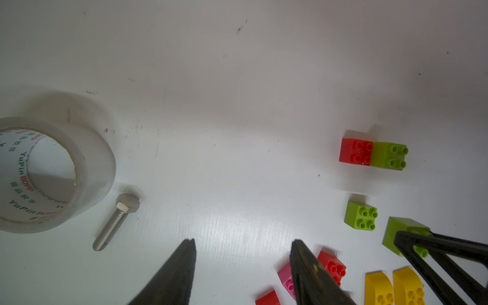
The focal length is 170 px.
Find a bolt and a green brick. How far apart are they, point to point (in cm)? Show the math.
Bolt: pixel (127, 201), depth ~ 18.9 cm
Green brick: pixel (361, 214), depth ~ 23.6 cm
Difference across the image ~ 29.4 cm
Depth difference = 23.6 - 18.9 = 4.7 cm
Distance = sqrt(difference across the image**2 + depth difference**2) = sqrt(29.4**2 + 4.7**2) = 29.8 cm
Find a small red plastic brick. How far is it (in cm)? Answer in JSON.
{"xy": [356, 149], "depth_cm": 23.3}
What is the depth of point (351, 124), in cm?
24.7
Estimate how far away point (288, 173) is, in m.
0.235
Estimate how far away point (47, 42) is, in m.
0.180
